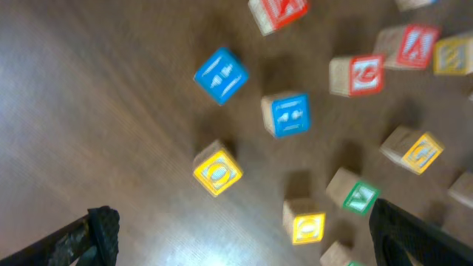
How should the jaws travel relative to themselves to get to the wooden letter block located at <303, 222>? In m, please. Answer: 0.064 m to the right, 0.102 m down, 0.095 m forward
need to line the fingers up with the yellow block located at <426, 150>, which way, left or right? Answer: Right
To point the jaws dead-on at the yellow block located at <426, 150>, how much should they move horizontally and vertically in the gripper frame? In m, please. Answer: 0.178 m to the right, 0.040 m down
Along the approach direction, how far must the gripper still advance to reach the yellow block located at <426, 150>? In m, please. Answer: 0.123 m
